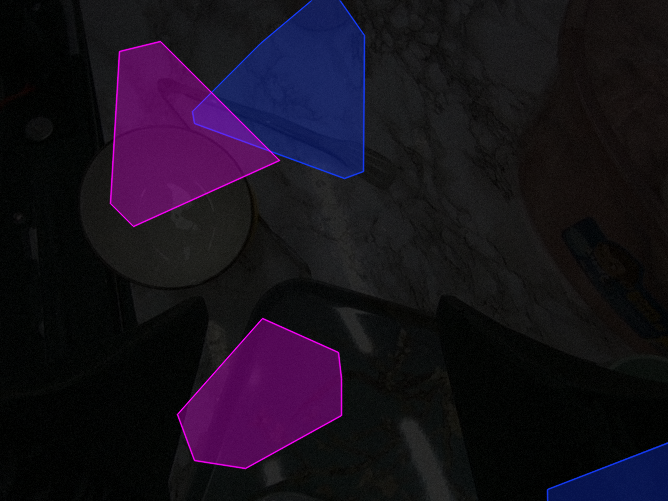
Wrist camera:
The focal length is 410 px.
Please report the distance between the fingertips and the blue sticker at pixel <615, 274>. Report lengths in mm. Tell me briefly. Close to 266 millimeters.
